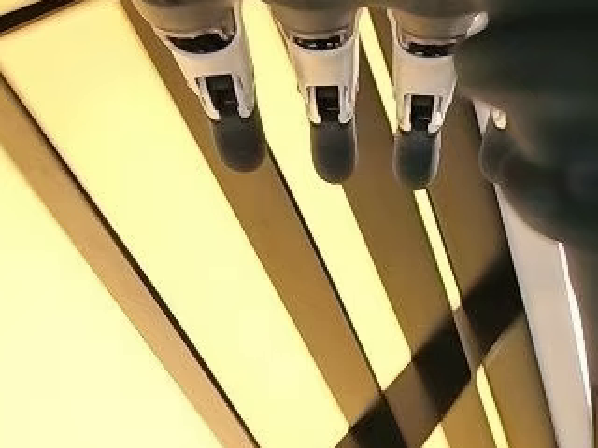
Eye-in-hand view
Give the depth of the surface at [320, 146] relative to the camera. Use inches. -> 7.1in
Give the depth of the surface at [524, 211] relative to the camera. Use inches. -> 2.7in
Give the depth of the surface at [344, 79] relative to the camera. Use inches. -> 6.1in
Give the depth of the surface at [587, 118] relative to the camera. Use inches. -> 2.3in
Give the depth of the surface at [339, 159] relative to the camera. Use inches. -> 7.3in
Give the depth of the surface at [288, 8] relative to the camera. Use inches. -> 3.7in
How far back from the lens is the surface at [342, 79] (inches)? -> 6.1in
